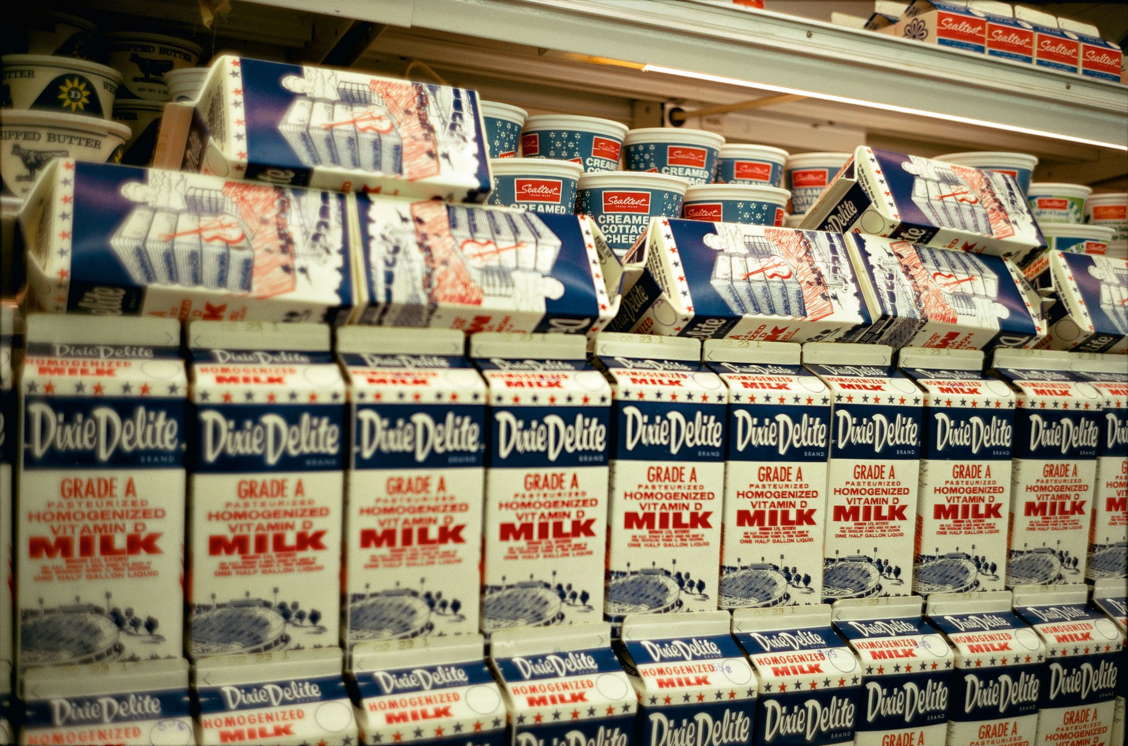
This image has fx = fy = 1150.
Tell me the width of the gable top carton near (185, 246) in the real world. Close to 0.098 metres.
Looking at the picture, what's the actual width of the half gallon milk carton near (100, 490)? About 0.106 metres, judging by the image.
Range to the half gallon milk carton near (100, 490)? The camera is 0.749 metres from the half gallon milk carton near (100, 490).
